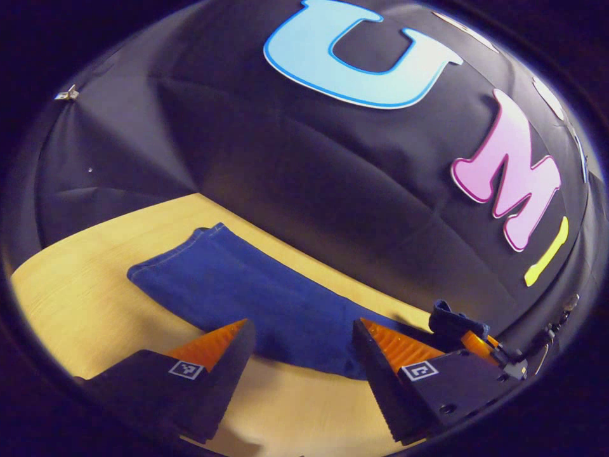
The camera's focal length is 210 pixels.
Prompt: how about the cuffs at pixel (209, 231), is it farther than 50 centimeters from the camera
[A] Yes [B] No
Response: [B]

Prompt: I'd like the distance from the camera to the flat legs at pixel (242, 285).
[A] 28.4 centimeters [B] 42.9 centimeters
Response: [A]

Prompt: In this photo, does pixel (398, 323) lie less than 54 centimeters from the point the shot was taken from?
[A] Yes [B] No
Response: [A]

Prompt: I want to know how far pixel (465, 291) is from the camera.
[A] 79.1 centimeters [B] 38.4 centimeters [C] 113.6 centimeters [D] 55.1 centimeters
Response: [B]

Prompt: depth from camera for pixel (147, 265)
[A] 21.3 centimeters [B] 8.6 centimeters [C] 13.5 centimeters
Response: [A]

